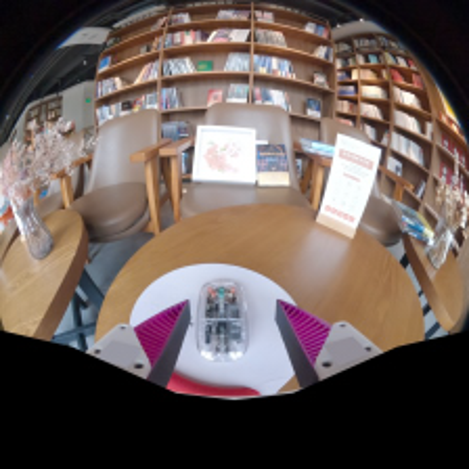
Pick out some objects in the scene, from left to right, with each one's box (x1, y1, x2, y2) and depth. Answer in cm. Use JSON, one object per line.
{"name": "brown leather chair", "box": [69, 109, 170, 243], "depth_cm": 71.3}
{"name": "white round placemat", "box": [130, 264, 295, 396], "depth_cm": 16.8}
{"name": "brown leather chair", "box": [180, 103, 310, 218], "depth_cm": 82.7}
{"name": "white framed picture", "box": [193, 126, 258, 184], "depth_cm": 82.6}
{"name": "book", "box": [207, 88, 224, 107], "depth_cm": 152.0}
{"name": "book", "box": [255, 144, 289, 186], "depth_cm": 83.1}
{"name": "book", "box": [299, 138, 335, 159], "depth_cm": 62.3}
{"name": "book", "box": [306, 98, 320, 119], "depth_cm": 145.6}
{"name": "white sign stand", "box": [316, 134, 381, 239], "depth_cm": 30.7}
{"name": "brown leather chair", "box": [320, 117, 402, 247], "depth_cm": 66.6}

